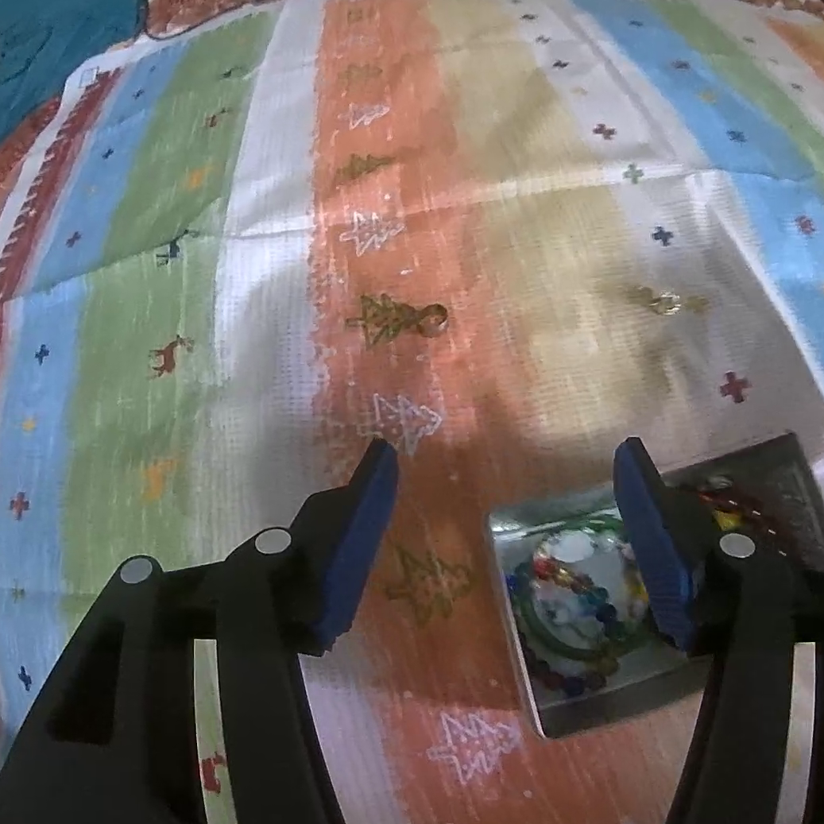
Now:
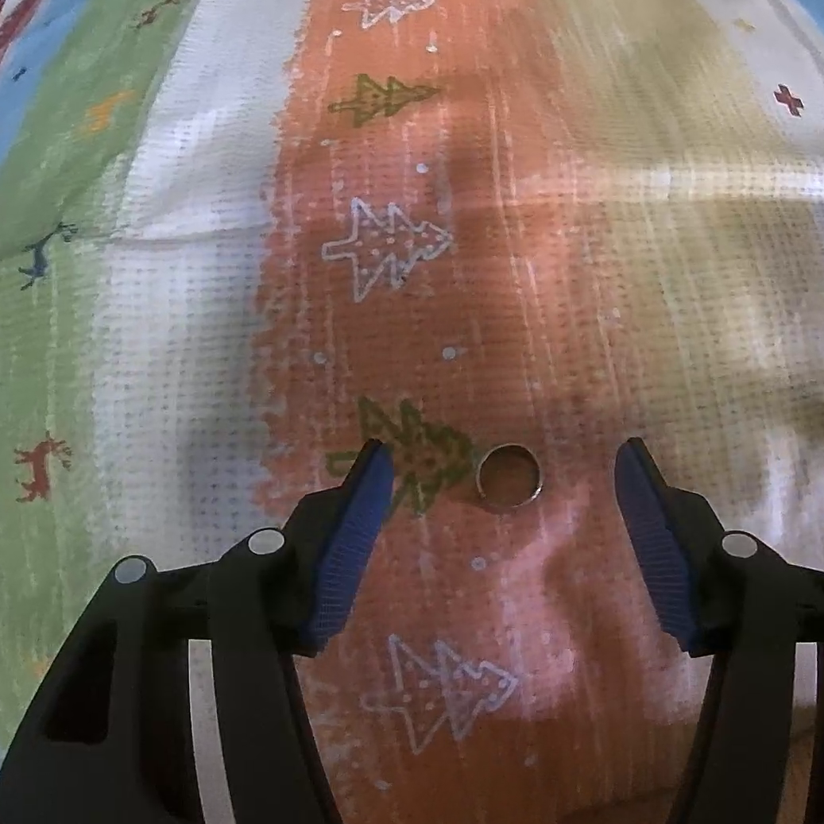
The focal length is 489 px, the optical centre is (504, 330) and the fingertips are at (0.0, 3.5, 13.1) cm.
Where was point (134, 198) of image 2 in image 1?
[233, 218]
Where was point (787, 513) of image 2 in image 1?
[599, 340]
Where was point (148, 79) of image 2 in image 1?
[224, 160]
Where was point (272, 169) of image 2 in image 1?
[311, 202]
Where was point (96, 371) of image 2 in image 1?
[218, 296]
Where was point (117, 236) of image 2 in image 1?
[227, 234]
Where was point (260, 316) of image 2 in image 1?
[309, 267]
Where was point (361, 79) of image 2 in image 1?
[353, 156]
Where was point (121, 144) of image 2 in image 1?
[215, 193]
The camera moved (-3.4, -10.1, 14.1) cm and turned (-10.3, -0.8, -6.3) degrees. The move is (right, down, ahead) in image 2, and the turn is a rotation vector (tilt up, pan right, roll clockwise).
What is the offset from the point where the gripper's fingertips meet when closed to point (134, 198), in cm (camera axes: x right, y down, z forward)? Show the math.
Same point in image 1: (233, 218)
Lens distortion: too large to triangulate
Estimated depth ≈ 14.2 cm
Right of the camera ≈ -14.1 cm
Down from the camera ≈ -5.0 cm
From the fingertips = (right, down, depth) − fingertips = (-14.1, -5.0, 14.2) − (0.0, 3.5, 13.1) = (-14.1, -8.5, 1.1) cm
Between the fingers? no
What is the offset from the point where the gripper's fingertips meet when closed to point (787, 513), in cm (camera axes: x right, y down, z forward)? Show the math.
Same point in image 1: (599, 340)
Lens distortion: too large to triangulate
Estimated depth ≈ 13.6 cm
Right of the camera ≈ 9.5 cm
Down from the camera ≈ 6.2 cm
From the fingertips = (right, down, depth) − fingertips = (9.5, 6.2, 13.6) − (0.0, 3.5, 13.1) = (9.5, 2.7, 0.5) cm
Between the fingers? no
